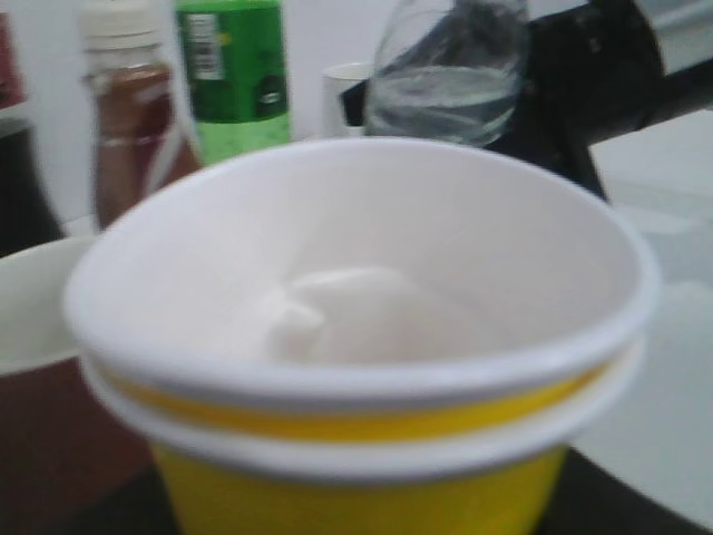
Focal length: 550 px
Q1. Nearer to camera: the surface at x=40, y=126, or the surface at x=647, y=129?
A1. The surface at x=40, y=126.

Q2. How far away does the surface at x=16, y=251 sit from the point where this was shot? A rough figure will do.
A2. About 309 mm.

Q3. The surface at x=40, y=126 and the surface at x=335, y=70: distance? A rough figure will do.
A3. About 242 mm.

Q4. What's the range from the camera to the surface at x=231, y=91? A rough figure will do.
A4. About 300 mm.

